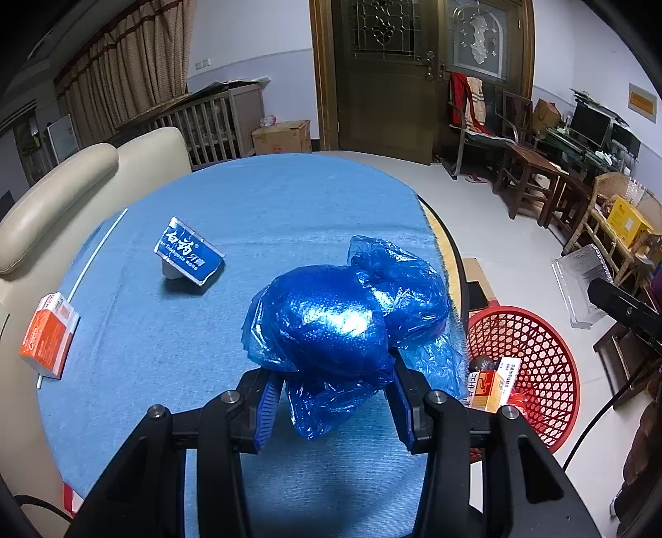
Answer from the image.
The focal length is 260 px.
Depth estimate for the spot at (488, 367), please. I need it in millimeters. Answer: approx. 342 millimeters
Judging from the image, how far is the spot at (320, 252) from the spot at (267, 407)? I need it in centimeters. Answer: approx. 28.3 centimeters
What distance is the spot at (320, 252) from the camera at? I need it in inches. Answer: approx. 13.7 inches
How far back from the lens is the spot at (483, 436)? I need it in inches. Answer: approx. 2.4 inches
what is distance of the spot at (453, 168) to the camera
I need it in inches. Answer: approx. 74.1 inches
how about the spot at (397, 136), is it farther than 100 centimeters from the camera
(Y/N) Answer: Y
